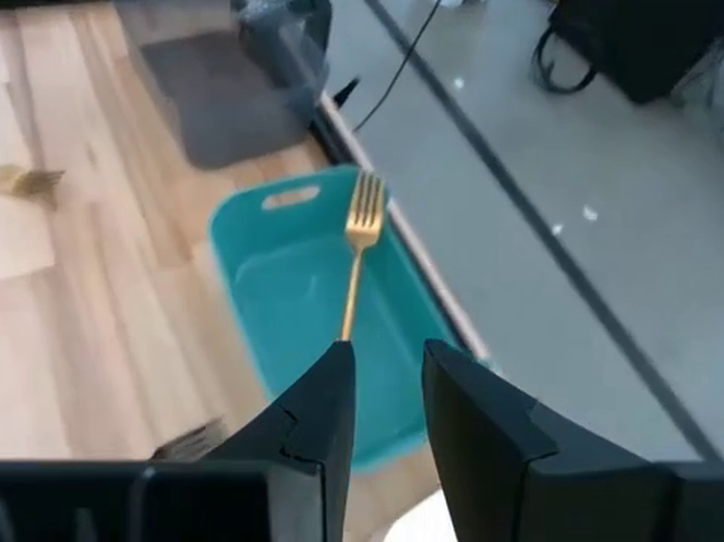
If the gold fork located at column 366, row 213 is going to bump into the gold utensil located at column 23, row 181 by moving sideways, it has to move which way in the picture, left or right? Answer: left
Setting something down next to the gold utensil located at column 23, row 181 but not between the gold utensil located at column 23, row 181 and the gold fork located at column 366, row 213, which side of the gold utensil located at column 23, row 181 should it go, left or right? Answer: left
